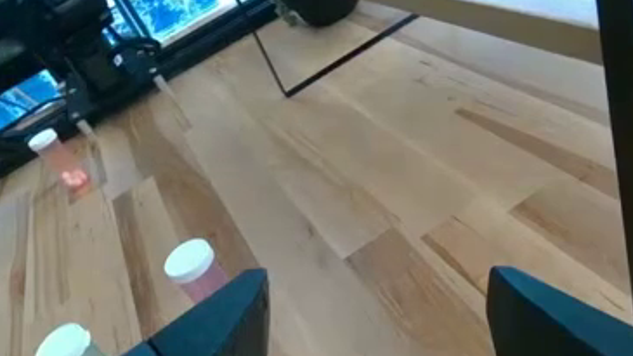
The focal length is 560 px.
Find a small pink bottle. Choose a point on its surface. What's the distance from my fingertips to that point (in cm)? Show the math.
Where the fingertips would meet: at (388, 289), depth: about 10.9 cm
Small pink bottle: at (193, 270), depth: about 29.2 cm
Forward = object depth - fingertip depth = 29.2 - 10.9 = 18.3 cm
Right of the fingertips: about -8.4 cm
Down from the fingertips: about 2.1 cm
Distance = sqrt(forward^2 + right^2 + down^2) = sqrt(18.3^2 + (-8.4)^2 + 2.1^2) = 20.2 cm
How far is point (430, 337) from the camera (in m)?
0.280
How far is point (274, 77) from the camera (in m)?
0.594
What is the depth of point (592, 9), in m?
0.161
